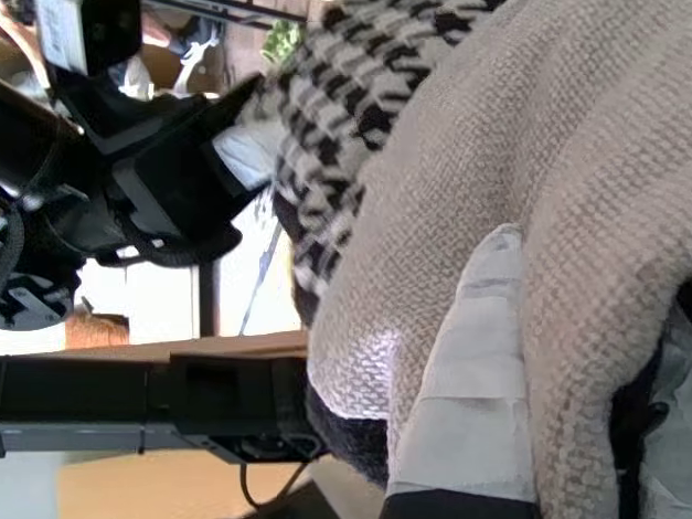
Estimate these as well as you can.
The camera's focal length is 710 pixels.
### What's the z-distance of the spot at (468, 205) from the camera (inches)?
5.8 in

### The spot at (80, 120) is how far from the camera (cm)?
41.5 cm

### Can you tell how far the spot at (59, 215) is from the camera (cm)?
44.9 cm

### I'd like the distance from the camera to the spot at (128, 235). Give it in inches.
16.6 in

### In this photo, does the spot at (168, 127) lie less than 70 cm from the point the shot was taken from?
Yes

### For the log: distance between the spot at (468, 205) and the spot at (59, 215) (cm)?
35.5 cm

